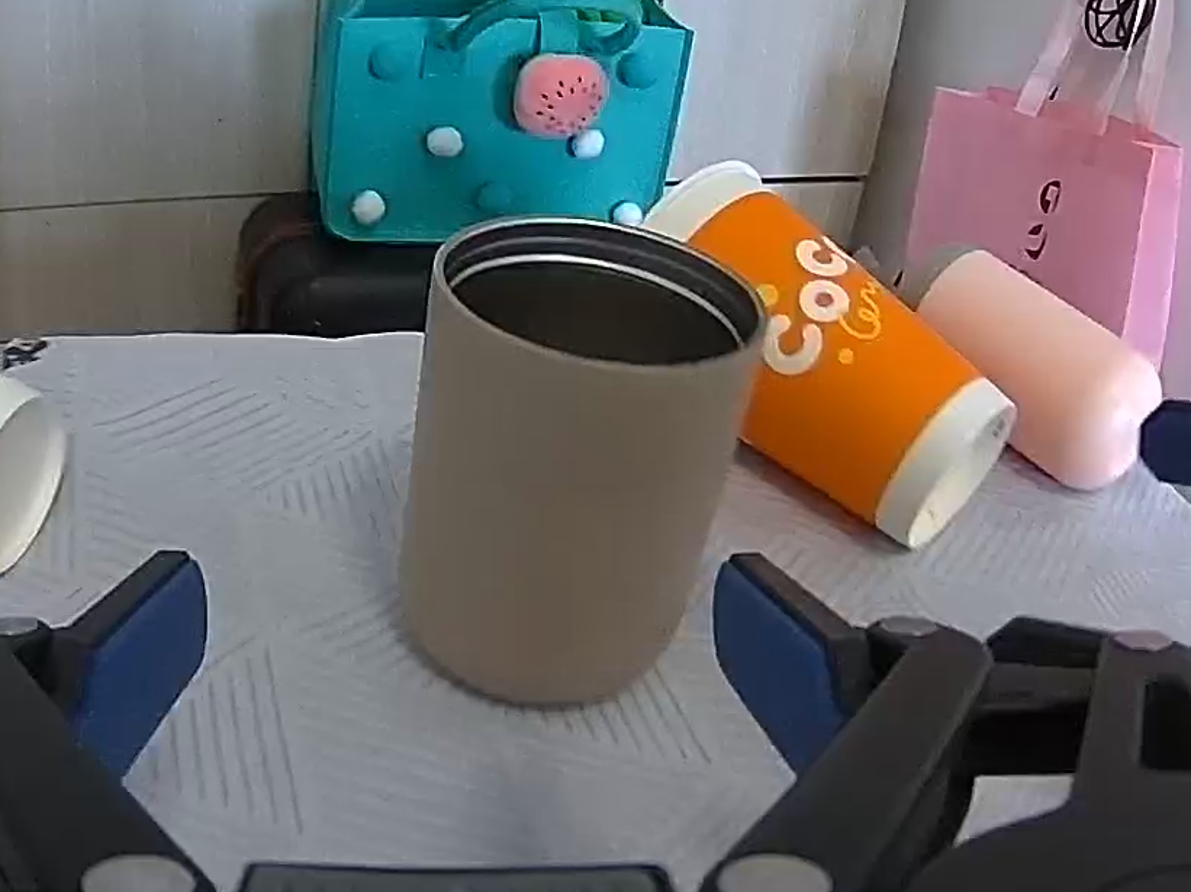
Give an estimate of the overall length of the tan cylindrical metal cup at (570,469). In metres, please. 0.118 metres
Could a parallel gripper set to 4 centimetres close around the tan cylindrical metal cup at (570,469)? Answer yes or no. no
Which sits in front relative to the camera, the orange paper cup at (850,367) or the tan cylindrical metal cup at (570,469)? the tan cylindrical metal cup
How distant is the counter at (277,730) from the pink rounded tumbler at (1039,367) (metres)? 0.300 metres
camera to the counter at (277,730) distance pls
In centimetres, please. 24.0 centimetres
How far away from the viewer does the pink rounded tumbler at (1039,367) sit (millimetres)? 364 millimetres
